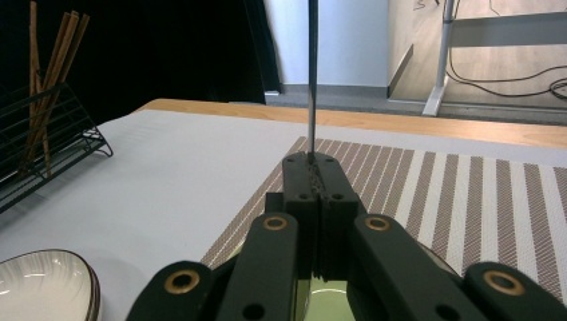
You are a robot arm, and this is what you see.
Let me know the depth of the spot at pixel (372, 63).

~1690 millimetres

So how far away from us is the spot at pixel (468, 178) in this picture?

~290 millimetres

How far does the camera sit from the spot at pixel (249, 139)?

~435 millimetres

Give me the depth of the spot at pixel (471, 175).

~292 millimetres

Please compare the spot at pixel (408, 246) and the spot at pixel (479, 157) and say which is nearer to the camera.

The spot at pixel (408, 246)

Give me the range from the camera to the spot at pixel (381, 46).

~1601 millimetres

